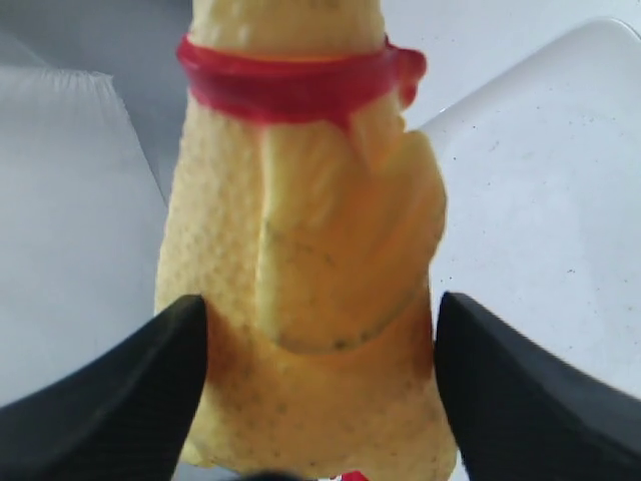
Question: Find the left/right offset of the white plate at (542, 200) relative to the tips of the gripper. (Unit: millimetres)
Answer: 144 millimeters right.

Question: What advance is still needed to bring the fingertips level with the white plate at (542, 200), in millimetres?
Answer: Around 207 millimeters.

